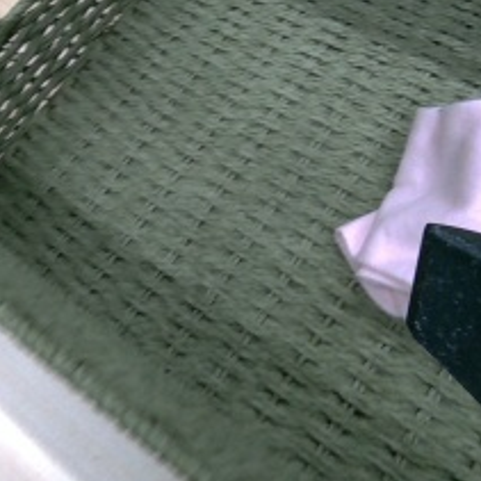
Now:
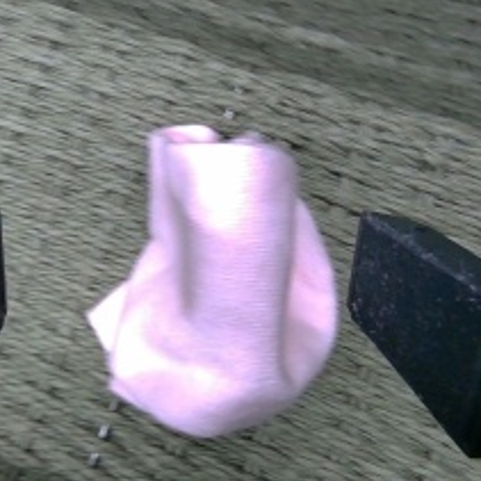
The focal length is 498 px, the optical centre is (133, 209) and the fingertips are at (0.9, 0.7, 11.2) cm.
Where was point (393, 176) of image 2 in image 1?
out of view
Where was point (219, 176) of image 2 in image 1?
out of view
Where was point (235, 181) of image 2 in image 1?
out of view
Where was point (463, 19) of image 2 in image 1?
out of view
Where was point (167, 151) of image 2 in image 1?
[454, 107]
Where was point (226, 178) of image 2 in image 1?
out of view
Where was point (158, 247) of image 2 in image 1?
[406, 188]
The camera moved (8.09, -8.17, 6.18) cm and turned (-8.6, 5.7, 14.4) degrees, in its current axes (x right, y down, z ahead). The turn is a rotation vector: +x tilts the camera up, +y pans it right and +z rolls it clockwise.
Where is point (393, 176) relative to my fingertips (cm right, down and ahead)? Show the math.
In image 1: out of view, so can't triangulate
Depth by eye ≈ 16.9 cm
Right of the camera = (x − centre x) × depth / focal length = (393 − 133) × 16.9 / 498 = 8.8 cm
Down from the camera = (y − centre y) × depth / focal length = (176 − 209) × 16.9 / 498 = -1.1 cm
From the fingertips = (right, down, depth) − fingertips = (8.8, -1.1, 16.9) − (0.9, 0.7, 11.2) = (7.9, -1.8, 5.7) cm
Would closing now pinch that exact spot? no
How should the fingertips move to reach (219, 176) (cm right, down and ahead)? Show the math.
In image 1: out of view, so can't triangulate
Depth by eye ≈ 12.0 cm
Right of the camera = (x − centre x) × depth / focal length = (219 − 133) × 12.0 / 498 = 2.1 cm
Down from the camera = (y − centre y) × depth / focal length = (176 − 209) × 12.0 / 498 = -0.8 cm
From the fingertips = (right, down, depth) − fingertips = (2.1, -0.8, 12.0) − (0.9, 0.7, 11.2) = (1.2, -1.5, 0.8) cm
Would closing now pinch that exact spot? maybe
